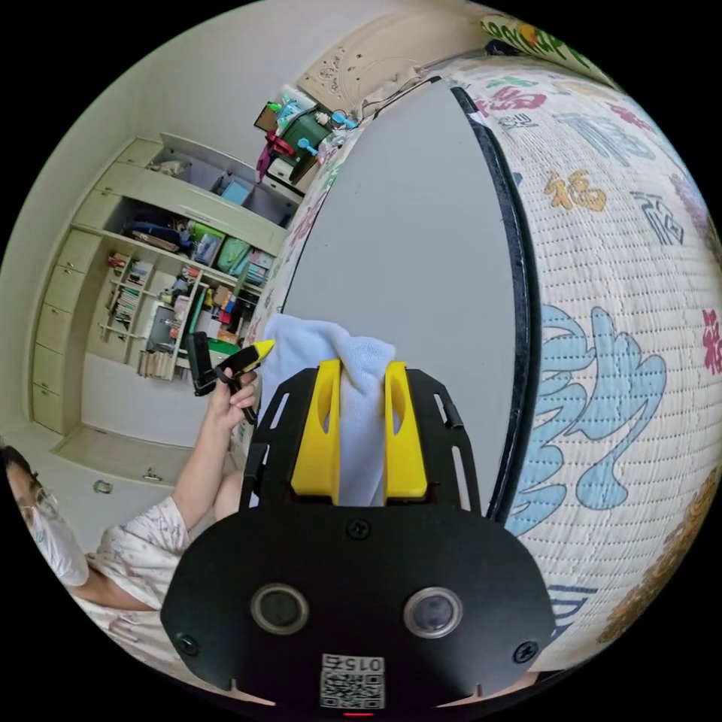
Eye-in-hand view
Guess how far the surface at 245,245 is from the lens. Measure in meters. Return JSON.
Answer: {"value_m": 2.188}
Tell me whether the surface at 505,238 is closer to the camera than the surface at 268,248. Return JSON.
Answer: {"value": true}
What's the z-distance of the surface at 474,189 from the camera in meters? Return JSON.
Answer: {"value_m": 0.168}
Find the depth of the surface at 435,253. Measure in meters. Return JSON.
Answer: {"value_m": 0.195}
